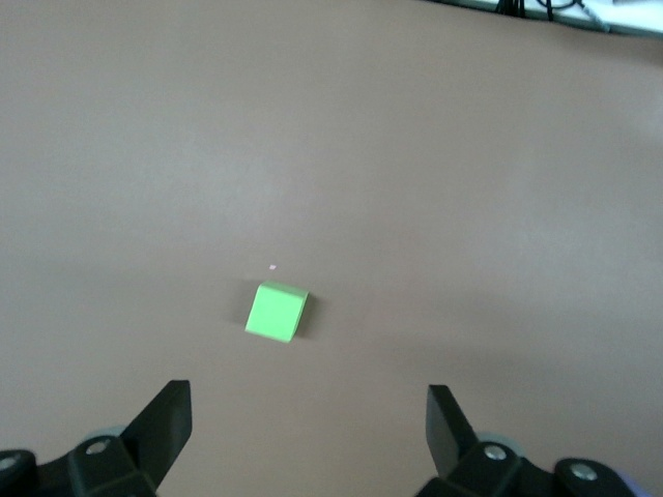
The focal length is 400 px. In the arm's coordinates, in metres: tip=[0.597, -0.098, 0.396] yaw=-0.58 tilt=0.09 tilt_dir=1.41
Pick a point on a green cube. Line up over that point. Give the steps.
Green cube: pixel (280, 302)
Where the gripper would land: (339, 296)
Error right in the picture: about -0.072 m
Error up in the picture: about -0.001 m
Picture right, in the arm's axes = (cos(yaw), sin(yaw)) = (cos(-0.58), sin(-0.58)) = (0.836, -0.548)
Picture up, in the arm's axes = (-sin(yaw), cos(yaw)) = (0.548, 0.836)
Move = error right * picture right + error up * picture up = -0.072 * (0.836, -0.548) + (-0.001) * (0.548, 0.836) = (-0.061, 0.039) m
Target = tip + move = (0.597, -0.098) + (-0.061, 0.039) = (0.536, -0.059) m
Length of the move = sqrt((-0.061)^2 + 0.039^2) = 0.072 m
Lined up to begin with (within 0.02 m)? 0.072 >= 0.02, so no
